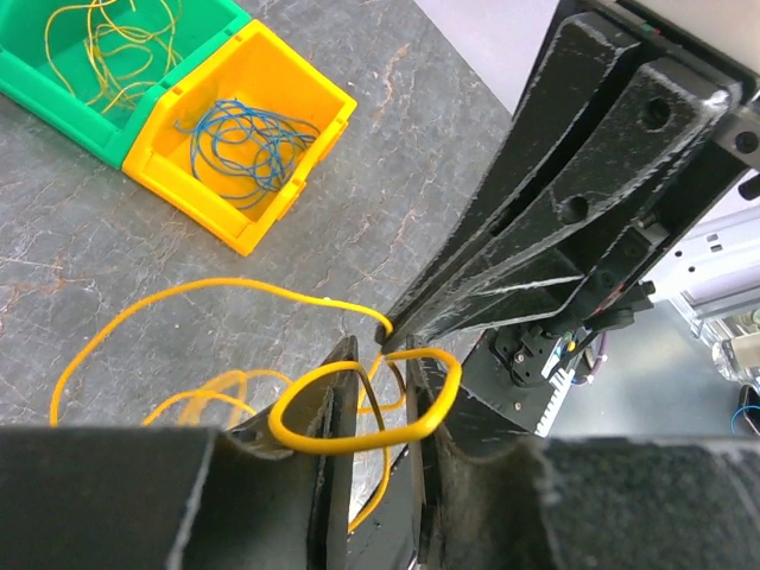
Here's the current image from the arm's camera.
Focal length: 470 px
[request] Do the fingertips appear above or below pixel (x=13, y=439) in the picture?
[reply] Above
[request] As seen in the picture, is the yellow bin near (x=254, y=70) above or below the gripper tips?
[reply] Above
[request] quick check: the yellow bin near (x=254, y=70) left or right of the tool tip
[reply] Left
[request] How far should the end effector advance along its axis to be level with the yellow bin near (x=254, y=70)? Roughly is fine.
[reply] 15 inches
